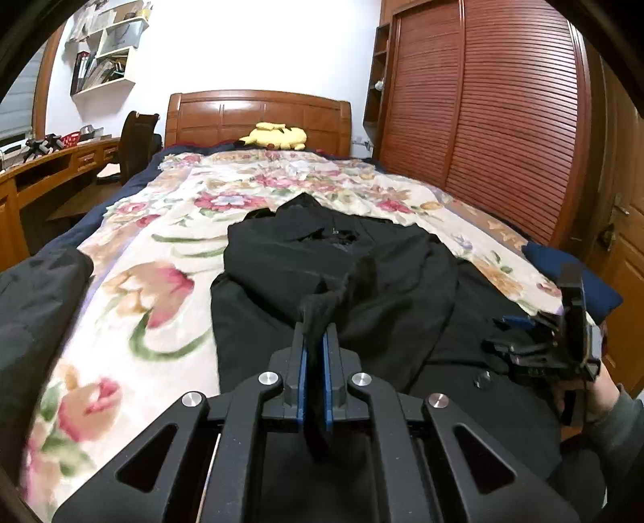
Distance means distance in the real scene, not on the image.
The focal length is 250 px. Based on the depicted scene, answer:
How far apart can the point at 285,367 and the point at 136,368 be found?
0.654 ft

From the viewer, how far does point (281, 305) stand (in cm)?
27.4

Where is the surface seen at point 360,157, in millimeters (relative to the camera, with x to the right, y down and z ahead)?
(355, -955, 1915)

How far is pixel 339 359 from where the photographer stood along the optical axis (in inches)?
3.48

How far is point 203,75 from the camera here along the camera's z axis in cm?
124.6

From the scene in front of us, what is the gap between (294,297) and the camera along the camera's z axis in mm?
276

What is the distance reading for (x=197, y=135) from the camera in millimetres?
1389

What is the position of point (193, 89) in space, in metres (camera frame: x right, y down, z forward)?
(-0.894, -1.310, 1.282)

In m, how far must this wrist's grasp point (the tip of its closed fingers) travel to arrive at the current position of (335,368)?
0.048

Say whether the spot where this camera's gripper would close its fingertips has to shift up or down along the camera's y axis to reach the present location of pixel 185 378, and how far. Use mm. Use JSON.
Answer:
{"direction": "down", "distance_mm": 63}

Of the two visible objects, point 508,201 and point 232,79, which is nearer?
point 508,201

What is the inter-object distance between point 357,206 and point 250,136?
1094 millimetres

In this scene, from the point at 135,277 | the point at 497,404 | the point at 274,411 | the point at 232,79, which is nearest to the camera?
the point at 274,411

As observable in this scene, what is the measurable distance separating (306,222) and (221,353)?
1.095 ft

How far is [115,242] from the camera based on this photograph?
0.377 metres

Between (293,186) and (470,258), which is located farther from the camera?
(293,186)

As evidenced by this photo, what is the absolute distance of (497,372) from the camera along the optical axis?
0.194m

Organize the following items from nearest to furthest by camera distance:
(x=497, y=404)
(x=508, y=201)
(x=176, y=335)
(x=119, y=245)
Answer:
1. (x=497, y=404)
2. (x=176, y=335)
3. (x=119, y=245)
4. (x=508, y=201)

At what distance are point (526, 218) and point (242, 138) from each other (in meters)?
1.632

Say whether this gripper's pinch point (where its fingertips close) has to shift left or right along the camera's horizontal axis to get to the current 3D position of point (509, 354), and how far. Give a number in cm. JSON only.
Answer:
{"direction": "right", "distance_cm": 20.9}

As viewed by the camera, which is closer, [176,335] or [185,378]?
[185,378]

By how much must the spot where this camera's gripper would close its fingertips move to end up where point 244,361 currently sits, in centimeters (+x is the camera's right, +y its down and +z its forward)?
(-6.7, 4.8, 8.3)

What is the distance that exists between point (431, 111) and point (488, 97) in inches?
15.80

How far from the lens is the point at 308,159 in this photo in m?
1.391

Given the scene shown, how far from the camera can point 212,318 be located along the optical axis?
25.9cm

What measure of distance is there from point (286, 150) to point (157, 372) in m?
1.549

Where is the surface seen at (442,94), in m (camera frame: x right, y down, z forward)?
(0.682, -0.965, 0.983)
